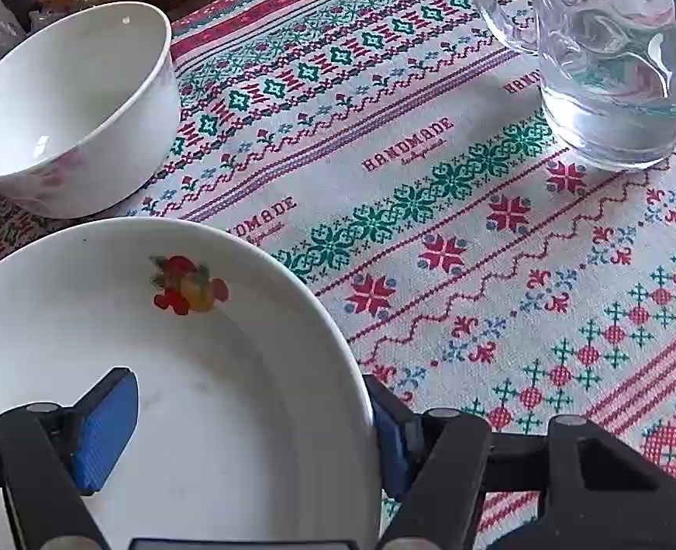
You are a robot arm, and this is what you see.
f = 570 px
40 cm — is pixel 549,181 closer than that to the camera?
yes
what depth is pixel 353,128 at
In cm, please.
roughly 23.7 cm
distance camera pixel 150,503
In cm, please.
roughly 14.4 cm
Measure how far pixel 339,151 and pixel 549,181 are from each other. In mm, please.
roughly 84 mm
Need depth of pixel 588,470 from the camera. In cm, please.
roughly 8.3 cm
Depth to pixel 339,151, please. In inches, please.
roughly 9.1 in
